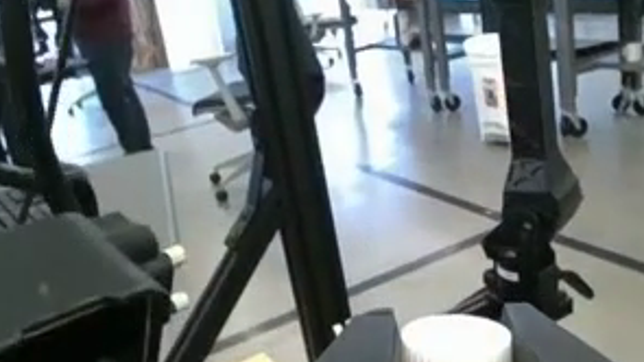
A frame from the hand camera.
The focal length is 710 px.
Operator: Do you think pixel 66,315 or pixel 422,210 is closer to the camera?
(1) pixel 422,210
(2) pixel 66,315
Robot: 2
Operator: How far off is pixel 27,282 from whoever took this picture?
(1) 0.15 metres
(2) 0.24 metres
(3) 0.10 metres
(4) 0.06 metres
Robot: 1
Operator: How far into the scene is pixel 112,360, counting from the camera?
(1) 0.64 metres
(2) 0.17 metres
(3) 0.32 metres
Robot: 2
